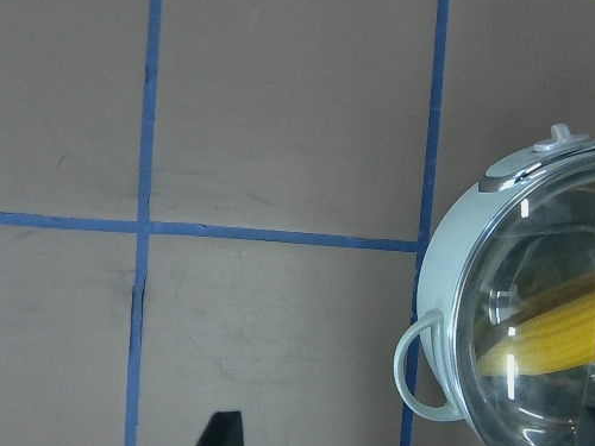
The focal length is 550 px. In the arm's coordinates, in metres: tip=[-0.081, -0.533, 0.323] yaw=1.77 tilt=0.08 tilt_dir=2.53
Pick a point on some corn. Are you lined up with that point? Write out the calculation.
Corn: at (565, 338)
Spot straight below the gripper: (357, 272)
Offset right in the picture: about 0.147 m
Offset up in the picture: about -0.039 m
Picture right, in the arm's axes = (cos(yaw), sin(yaw)) = (cos(1.77), sin(1.77)) = (-0.198, 0.980)
Picture up, in the arm's axes = (-sin(yaw), cos(yaw)) = (-0.980, -0.198)
Move = offset right * picture right + offset up * picture up = 0.147 * (-0.198, 0.980) + (-0.039) * (-0.980, -0.198) = (0.009, 0.152) m
New position = tip + move = (-0.081, -0.533) + (0.009, 0.152) = (-0.072, -0.381) m
Length of the move = sqrt(0.009^2 + 0.152^2) = 0.152 m
Lined up (within 0.02 m)? 0.152 >= 0.02, so no
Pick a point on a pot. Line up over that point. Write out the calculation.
Pot: at (581, 275)
Spot straight below the gripper: (357, 272)
Offset right in the picture: about 0.180 m
Offset up in the picture: about 0.000 m
Picture right, in the arm's axes = (cos(yaw), sin(yaw)) = (cos(1.77), sin(1.77)) = (-0.198, 0.980)
Picture up, in the arm's axes = (-sin(yaw), cos(yaw)) = (-0.980, -0.198)
Move = offset right * picture right + offset up * picture up = 0.180 * (-0.198, 0.980) + 0.000 * (-0.980, -0.198) = (-0.036, 0.176) m
New position = tip + move = (-0.081, -0.533) + (-0.036, 0.176) = (-0.117, -0.357) m
Length of the move = sqrt((-0.036)^2 + 0.176^2) = 0.180 m
Already lined up (within 0.02 m)? 0.180 >= 0.02, so no
